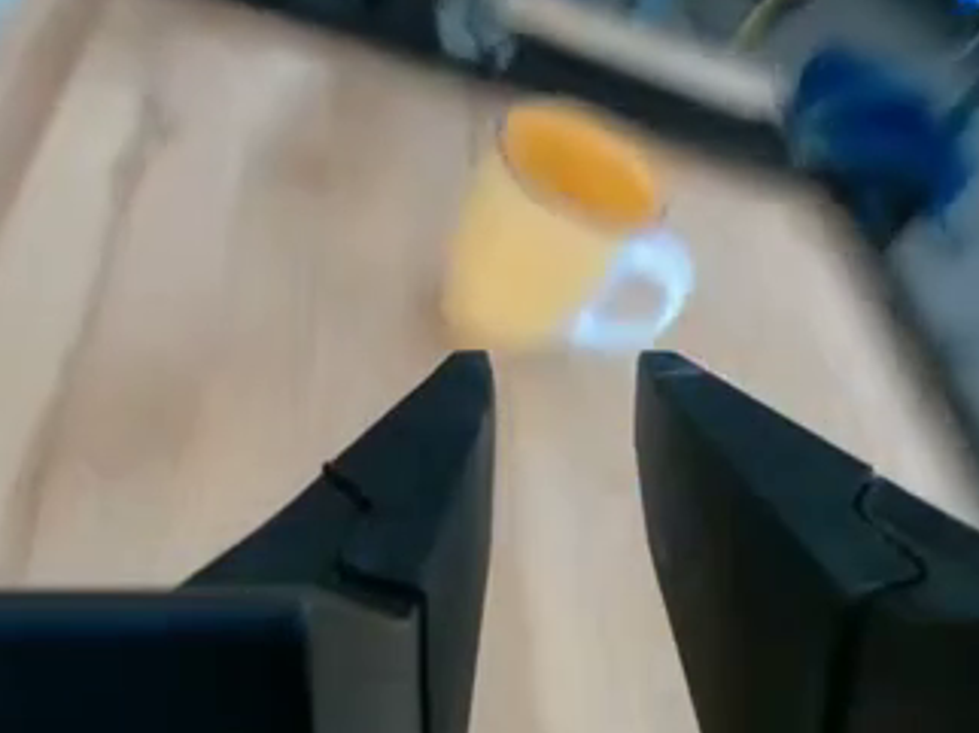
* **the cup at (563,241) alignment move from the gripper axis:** Right by 3.2 cm; down by 10.2 cm
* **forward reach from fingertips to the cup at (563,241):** 30.3 cm
